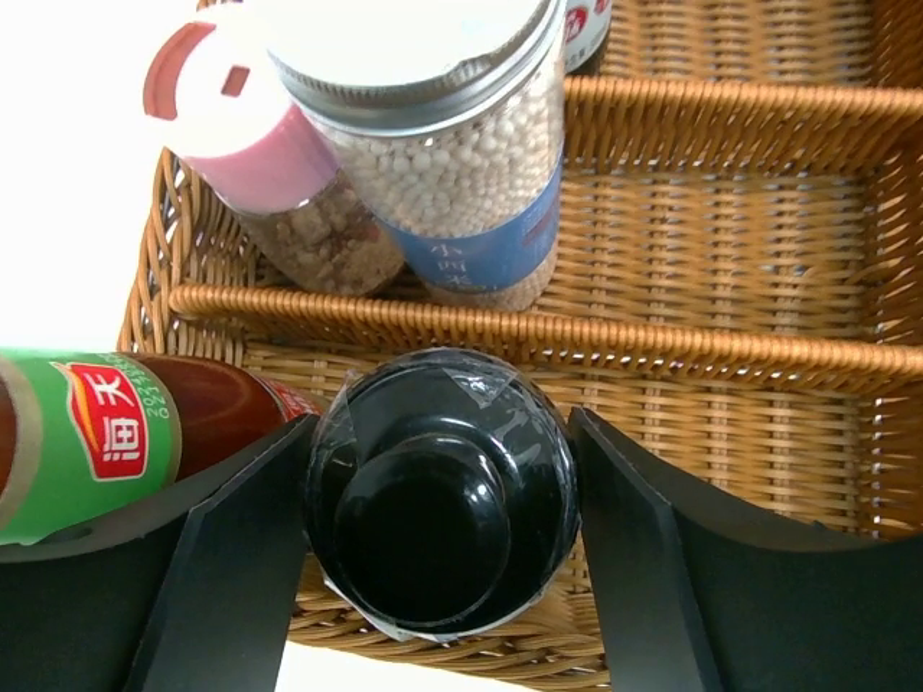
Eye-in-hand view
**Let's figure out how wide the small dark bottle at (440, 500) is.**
around 5.5 centimeters

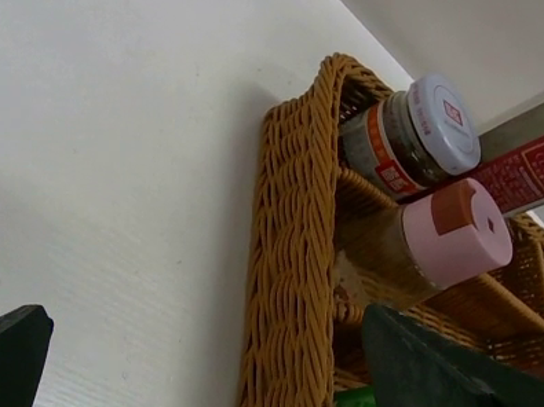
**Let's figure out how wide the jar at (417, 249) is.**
around 4.7 centimeters

